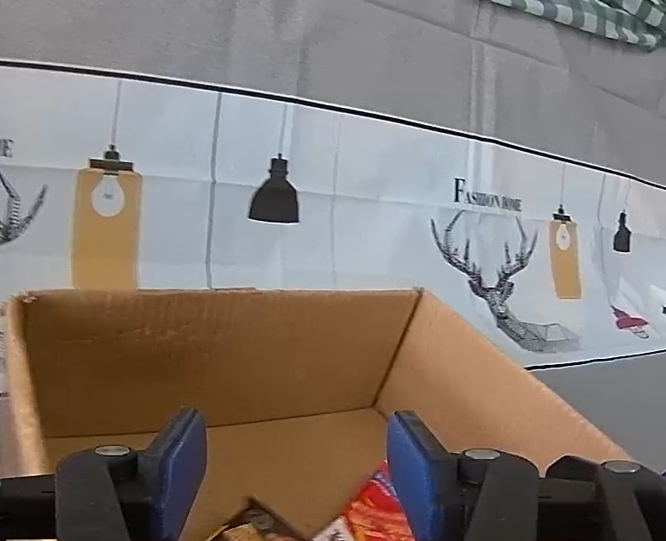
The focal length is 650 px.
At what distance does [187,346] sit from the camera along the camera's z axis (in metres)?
0.37

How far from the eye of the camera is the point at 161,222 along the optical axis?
1.875ft

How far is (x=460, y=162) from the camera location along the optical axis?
75.6 centimetres

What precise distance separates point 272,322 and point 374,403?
133mm

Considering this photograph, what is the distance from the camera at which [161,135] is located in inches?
22.20

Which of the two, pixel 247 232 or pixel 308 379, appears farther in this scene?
pixel 247 232

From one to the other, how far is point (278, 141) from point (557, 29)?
46.6 centimetres

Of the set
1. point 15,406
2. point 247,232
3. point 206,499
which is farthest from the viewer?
point 247,232

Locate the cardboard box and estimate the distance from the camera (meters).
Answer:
[230,367], 0.390 meters

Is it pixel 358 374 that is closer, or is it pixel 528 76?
pixel 358 374

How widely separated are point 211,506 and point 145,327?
109 mm

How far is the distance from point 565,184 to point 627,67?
0.26m

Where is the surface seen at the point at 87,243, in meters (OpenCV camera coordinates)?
(-0.215, -0.024, 0.536)

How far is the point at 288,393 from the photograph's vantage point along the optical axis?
1.403 ft

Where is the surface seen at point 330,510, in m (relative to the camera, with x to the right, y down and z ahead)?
(-0.001, 0.145, 0.370)

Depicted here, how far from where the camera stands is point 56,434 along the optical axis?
1.151ft

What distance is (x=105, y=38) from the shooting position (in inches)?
20.59

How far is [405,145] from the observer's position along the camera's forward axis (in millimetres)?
709
